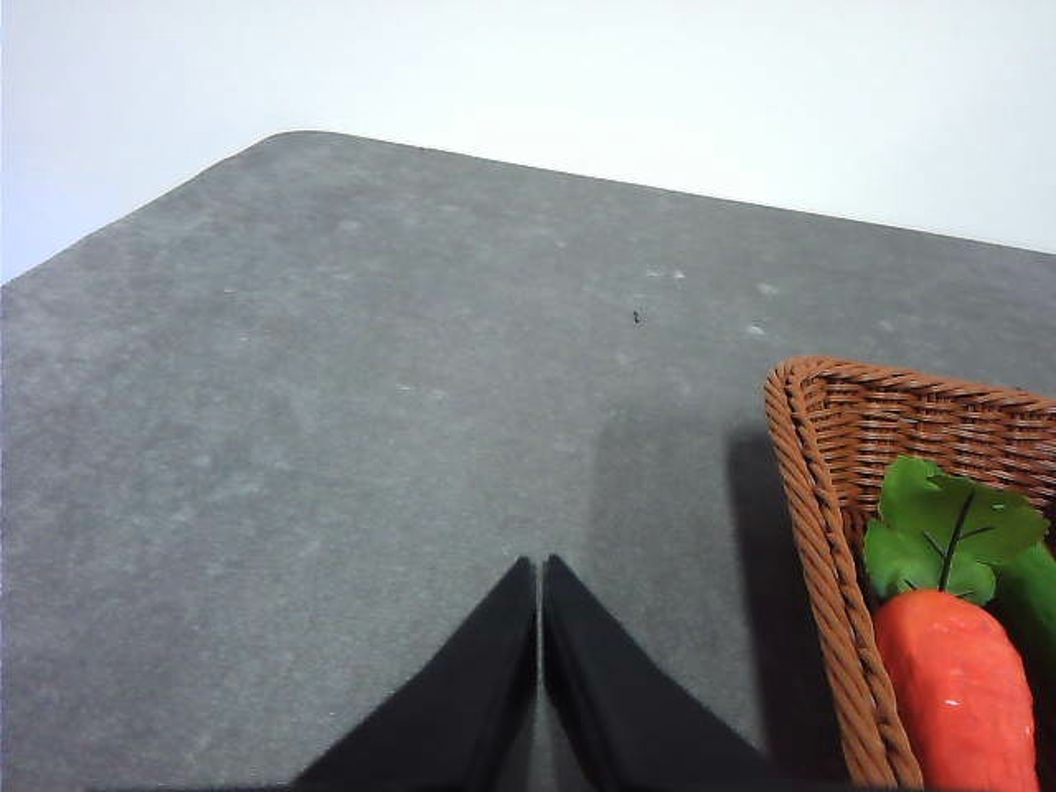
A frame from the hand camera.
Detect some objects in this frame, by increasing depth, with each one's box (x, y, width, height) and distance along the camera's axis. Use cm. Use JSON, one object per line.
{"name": "red toy vegetable", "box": [874, 589, 166, 203], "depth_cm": 20.6}
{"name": "brown wicker basket", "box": [766, 356, 290, 431], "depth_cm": 32.9}

